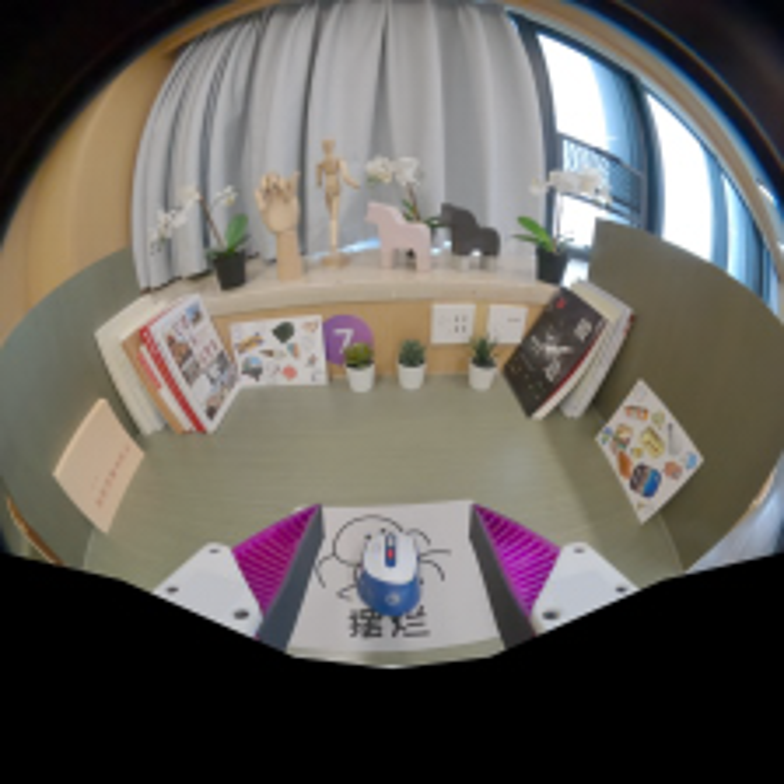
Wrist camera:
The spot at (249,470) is 0.0 centimeters above the tabletop.
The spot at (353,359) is 6.6 centimeters above the tabletop.
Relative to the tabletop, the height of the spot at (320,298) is 18.3 centimeters.
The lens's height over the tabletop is 37.1 centimeters.
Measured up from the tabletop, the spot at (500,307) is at 15.9 centimeters.
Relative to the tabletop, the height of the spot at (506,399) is 0.0 centimeters.
